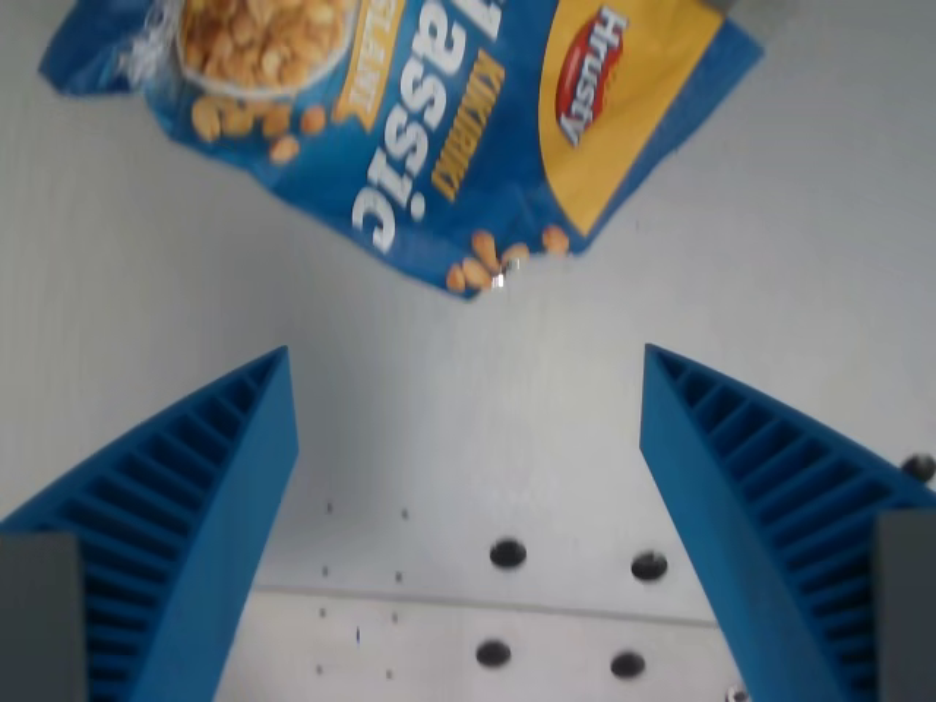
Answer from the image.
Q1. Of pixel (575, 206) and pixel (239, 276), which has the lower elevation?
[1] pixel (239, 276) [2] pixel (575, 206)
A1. 1

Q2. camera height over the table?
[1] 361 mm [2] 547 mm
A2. 1

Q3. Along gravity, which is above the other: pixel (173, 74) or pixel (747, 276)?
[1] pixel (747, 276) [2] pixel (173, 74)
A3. 2

